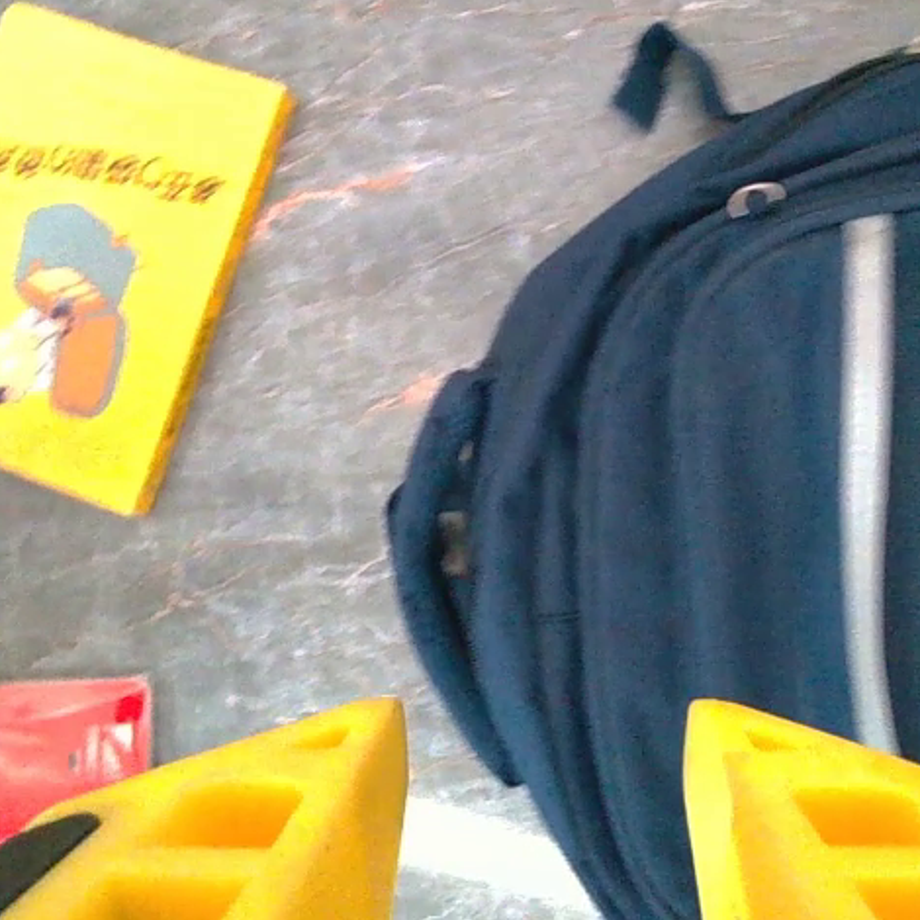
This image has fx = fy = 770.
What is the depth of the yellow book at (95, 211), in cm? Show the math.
Actual size ≈ 21.1 cm
Edges: (7, 467), (153, 46)
Apparent size = √((153 − 7)² + (467 − 46)²) = 446 px
Distance = focal length × actual size / apparent size = 770 × 21.1 / 446 = 36.4 cm
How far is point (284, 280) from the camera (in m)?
0.358
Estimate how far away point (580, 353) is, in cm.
24.2
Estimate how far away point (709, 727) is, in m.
0.082
